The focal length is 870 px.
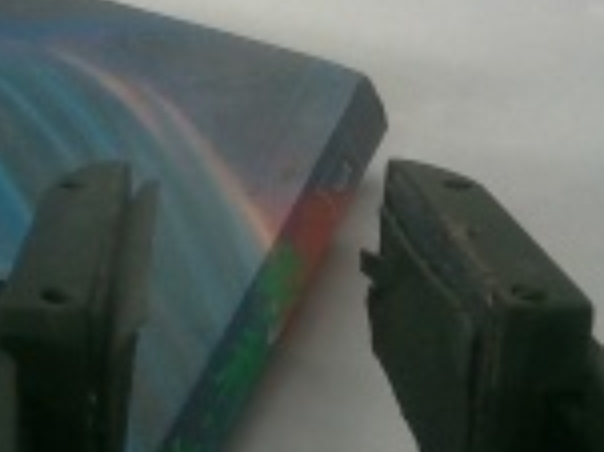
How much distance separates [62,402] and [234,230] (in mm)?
60

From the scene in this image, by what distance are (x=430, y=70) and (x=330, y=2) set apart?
0.095 feet

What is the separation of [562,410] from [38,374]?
0.042m

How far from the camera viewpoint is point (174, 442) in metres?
0.119

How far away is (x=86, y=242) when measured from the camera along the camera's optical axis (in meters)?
0.080

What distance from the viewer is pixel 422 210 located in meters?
0.090

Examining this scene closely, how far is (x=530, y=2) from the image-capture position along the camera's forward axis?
16.9 cm

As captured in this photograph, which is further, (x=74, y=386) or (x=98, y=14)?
(x=98, y=14)

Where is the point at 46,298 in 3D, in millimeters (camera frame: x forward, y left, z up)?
(72, 22, -6)

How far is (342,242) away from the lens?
6.23 inches

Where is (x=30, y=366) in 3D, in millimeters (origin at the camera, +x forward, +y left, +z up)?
(70, 22, -11)

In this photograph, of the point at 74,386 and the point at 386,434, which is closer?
the point at 74,386

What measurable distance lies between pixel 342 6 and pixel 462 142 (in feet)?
0.139

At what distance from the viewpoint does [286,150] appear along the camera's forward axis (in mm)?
132

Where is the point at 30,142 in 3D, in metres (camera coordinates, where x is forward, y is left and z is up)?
(0.145, 0.047, 0.014)

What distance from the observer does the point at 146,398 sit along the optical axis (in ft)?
0.394

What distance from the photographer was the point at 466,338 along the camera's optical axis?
7.7 centimetres

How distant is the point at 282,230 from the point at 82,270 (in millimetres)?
54

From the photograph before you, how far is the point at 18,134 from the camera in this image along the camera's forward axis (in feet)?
0.479
